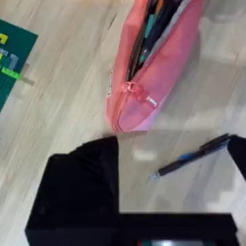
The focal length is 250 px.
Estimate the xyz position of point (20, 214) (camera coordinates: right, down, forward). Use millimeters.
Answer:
(-168, 150, 403)

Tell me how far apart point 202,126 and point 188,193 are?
105mm

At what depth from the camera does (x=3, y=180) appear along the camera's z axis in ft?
1.355

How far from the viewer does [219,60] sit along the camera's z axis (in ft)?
1.312

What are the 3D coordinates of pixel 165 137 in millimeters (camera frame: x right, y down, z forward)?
(66, 23, 394)

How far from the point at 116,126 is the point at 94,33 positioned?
0.595ft

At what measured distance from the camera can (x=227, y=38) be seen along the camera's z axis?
1.322 feet

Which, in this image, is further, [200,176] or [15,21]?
[15,21]

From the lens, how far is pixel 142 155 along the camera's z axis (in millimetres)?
394

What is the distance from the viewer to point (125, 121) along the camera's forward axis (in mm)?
348

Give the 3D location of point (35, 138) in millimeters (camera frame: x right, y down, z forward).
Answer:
(-147, 27, 416)

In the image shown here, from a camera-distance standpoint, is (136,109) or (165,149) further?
(165,149)

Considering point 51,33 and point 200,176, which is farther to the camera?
point 51,33

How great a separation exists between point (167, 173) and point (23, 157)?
0.785ft

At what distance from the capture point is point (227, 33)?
40.4 centimetres

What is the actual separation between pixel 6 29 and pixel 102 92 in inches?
8.36

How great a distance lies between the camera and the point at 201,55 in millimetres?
404

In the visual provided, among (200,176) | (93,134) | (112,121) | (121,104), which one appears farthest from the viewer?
(93,134)

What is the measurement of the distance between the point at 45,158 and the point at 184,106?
9.55 inches

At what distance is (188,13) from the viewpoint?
351 millimetres

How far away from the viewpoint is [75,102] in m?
0.417

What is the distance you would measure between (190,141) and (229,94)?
0.095 metres

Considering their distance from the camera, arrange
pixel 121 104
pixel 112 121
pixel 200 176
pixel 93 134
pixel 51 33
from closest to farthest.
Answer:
1. pixel 121 104
2. pixel 112 121
3. pixel 200 176
4. pixel 93 134
5. pixel 51 33
